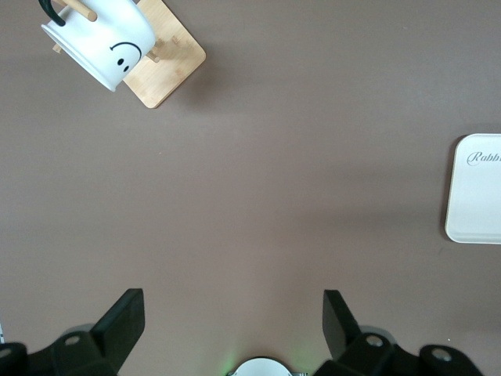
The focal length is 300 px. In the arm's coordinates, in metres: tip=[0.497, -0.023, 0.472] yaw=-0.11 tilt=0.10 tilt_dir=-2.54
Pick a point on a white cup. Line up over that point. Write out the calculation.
White cup: pixel (108, 46)
Where the gripper would land: (265, 185)
Gap right in the picture: about -0.158 m
Gap up in the picture: about 0.196 m
Picture right, in the arm's axes = (cos(yaw), sin(yaw)) = (cos(-0.11), sin(-0.11)) = (0.994, -0.110)
Picture up, in the arm's axes = (-sin(yaw), cos(yaw)) = (0.110, 0.994)
Move = gap right * picture right + gap up * picture up = -0.158 * (0.994, -0.110) + 0.196 * (0.110, 0.994) = (-0.135, 0.212) m
New position = tip + move = (0.497, -0.023) + (-0.135, 0.212) = (0.362, 0.189) m
Length of the move = sqrt((-0.135)^2 + 0.212^2) = 0.251 m
Lined up already (within 0.02 m)? 0.251 >= 0.02, so no
